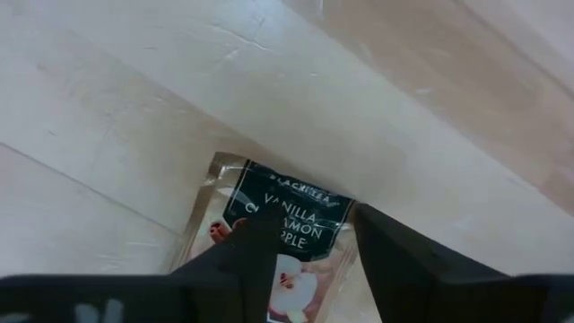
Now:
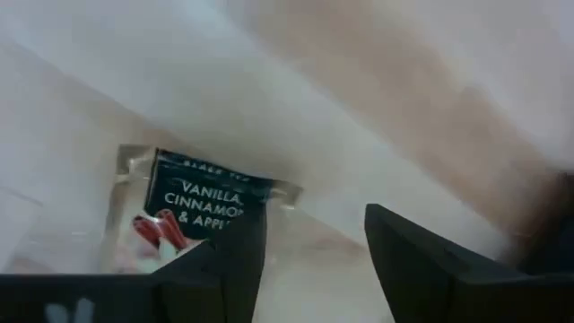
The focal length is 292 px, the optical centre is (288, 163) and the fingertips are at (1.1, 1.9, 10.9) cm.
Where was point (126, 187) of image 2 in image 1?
[211, 191]
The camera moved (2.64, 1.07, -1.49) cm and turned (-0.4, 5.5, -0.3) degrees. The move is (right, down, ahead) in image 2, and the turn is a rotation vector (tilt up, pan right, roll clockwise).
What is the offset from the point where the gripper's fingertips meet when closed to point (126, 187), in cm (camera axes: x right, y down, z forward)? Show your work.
In image 1: (211, 191)
Lens distortion: small
With the camera's turn undone = (211, 191) rotated by (0.4, -5.5, 0.3) degrees = (180, 189)
Parallax in x = 180 - 126 = 54 px
Pixels from centre = 180 - 288 = -108 px
Depth = (focal length · move right - pixels from centre · move ahead) / parallax = (292 · 2.64 - (-108) · (-1.49)) / 54 = (770.88 - 160.92) / 54 = 609.96 / 54 = 11.3 cm
Right of the camera = (x - centre x) · depth / focal length = (126 - 288) · 11.3 / 292 = -6.3 cm
Down from the camera = (y - centre y) · depth / focal length = (187 - 163) · 11.3 / 292 = 0.9 cm
From the fingertips = (right, down, depth) - fingertips = (-6.3, 0.9, 11.3) - (1.1, 1.9, 10.9) = (-7.4, -1.0, 0.4) cm
Would the fingertips close on that exact spot? no
